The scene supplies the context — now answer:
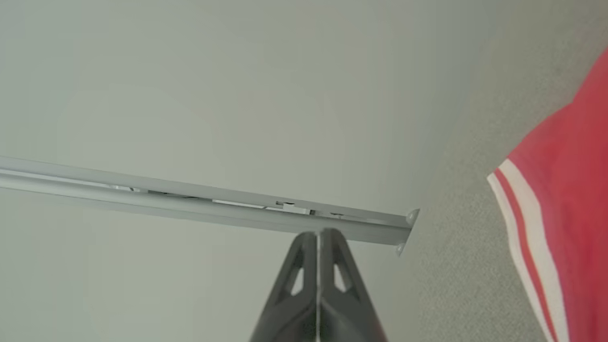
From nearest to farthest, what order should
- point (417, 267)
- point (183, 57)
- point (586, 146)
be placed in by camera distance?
point (586, 146) < point (417, 267) < point (183, 57)

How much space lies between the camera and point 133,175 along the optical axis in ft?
2.35

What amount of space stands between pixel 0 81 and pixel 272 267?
553 mm

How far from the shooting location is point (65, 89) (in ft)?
2.09

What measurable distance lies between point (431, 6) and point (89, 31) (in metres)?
0.49

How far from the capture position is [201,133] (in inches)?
26.68

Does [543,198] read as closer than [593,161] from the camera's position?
No

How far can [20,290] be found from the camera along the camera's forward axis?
82.8cm

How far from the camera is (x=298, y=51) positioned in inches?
24.22

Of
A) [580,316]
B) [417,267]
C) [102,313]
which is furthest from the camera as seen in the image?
[102,313]

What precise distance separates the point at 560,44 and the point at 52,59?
0.66 meters

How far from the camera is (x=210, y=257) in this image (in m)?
0.80

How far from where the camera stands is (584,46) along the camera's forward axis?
22.2 centimetres

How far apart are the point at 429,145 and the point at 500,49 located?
1.280ft

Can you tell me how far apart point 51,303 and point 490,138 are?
0.93 metres

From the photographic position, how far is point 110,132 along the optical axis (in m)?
0.68

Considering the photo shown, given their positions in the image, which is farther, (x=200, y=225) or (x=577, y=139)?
(x=200, y=225)

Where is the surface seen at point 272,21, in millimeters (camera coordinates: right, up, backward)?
(-46, 214, -594)

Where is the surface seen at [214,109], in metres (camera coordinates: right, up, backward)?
(-0.144, 0.098, -0.658)

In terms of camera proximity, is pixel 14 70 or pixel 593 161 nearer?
pixel 593 161

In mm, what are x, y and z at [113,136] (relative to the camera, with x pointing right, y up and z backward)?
(-318, 56, -678)

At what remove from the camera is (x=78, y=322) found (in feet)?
2.88

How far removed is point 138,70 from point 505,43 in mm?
518
